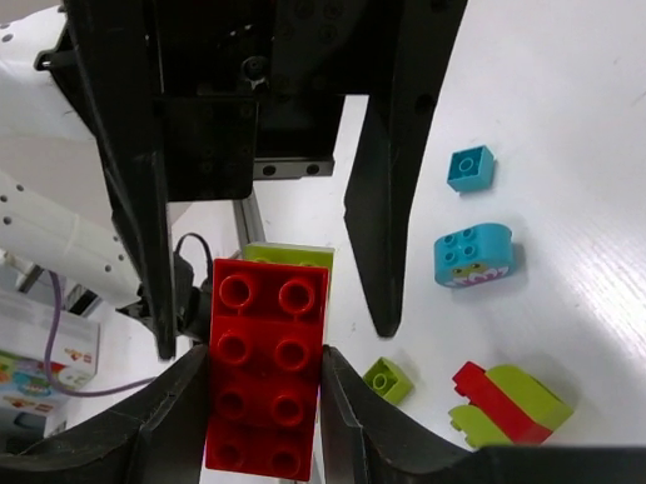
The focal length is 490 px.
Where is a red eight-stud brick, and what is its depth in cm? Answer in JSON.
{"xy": [263, 368], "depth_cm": 13.7}
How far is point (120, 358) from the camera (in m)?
0.845
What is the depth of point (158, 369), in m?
0.735
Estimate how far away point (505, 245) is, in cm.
37.1
